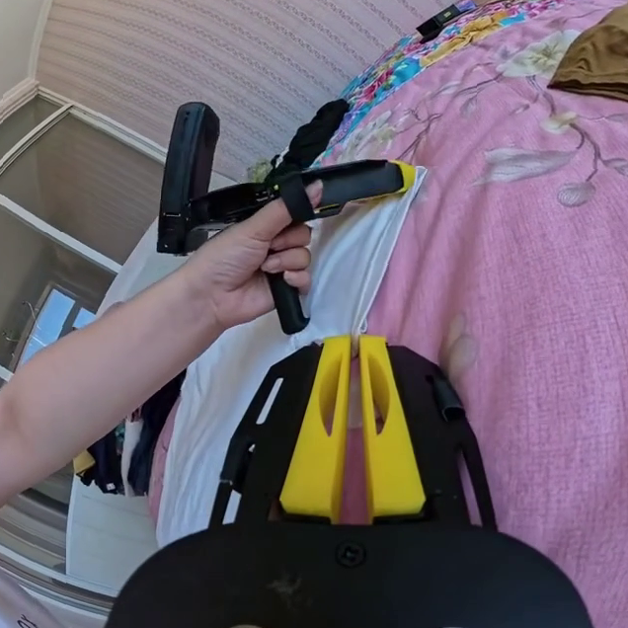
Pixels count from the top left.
Q: Work out whether the spot at pixel 342,85 or the spot at pixel 514,349 is the more distant one.
a. the spot at pixel 342,85
b. the spot at pixel 514,349
A: a
Q: Pick the nearer of the spot at pixel 241,441 and the spot at pixel 393,131.
a. the spot at pixel 241,441
b. the spot at pixel 393,131
A: a
Q: Range to the spot at pixel 234,165?
a. 258.2 cm
b. 374.4 cm
c. 178.1 cm
d. 542.9 cm
A: c
Q: distance from camera to the spot at pixel 287,436?
a. 15.7 cm
b. 22.9 cm
c. 7.3 cm
d. 10.7 cm
A: c
Q: camera to the spot at pixel 300,387 distance pls
a. 9.0 cm
b. 5.4 cm
A: a
Q: How far would I have to move to get from the spot at pixel 342,85 to the spot at pixel 287,436 in a straight line?
a. 171.4 cm
b. 82.3 cm
c. 356.9 cm
d. 39.5 cm
A: a
Q: Based on this photo, what's the distance between the spot at pixel 234,165 and the spot at pixel 241,441?
a. 117.8 cm
b. 209.2 cm
A: b
